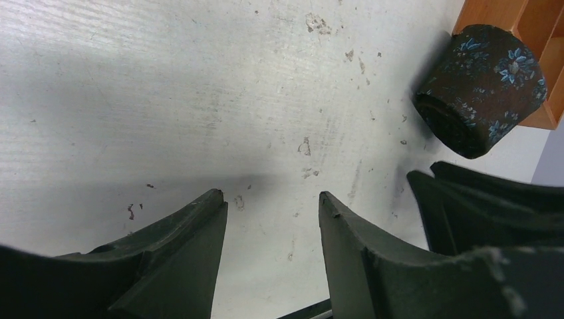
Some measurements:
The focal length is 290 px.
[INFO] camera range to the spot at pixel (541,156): 603 millimetres
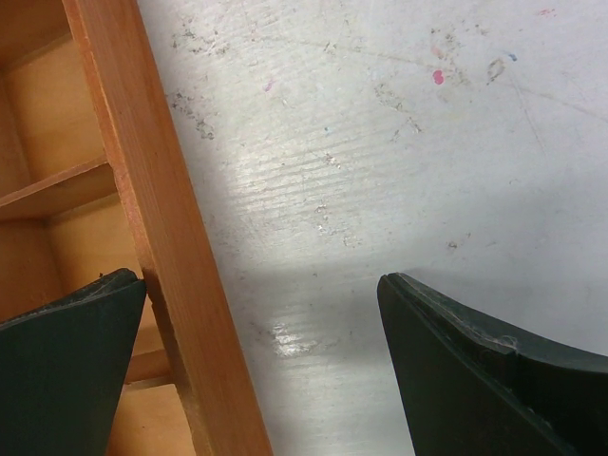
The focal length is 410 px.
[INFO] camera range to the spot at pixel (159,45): 188 millimetres
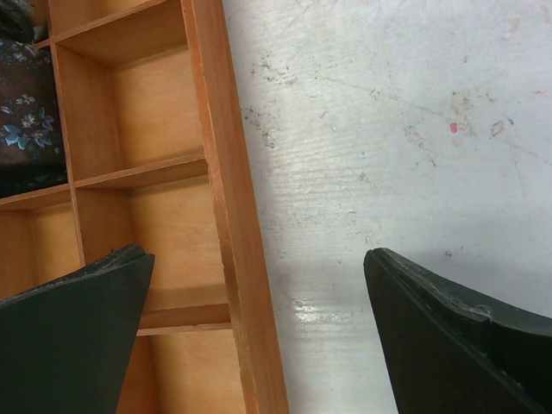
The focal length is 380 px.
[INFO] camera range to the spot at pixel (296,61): 219 millimetres
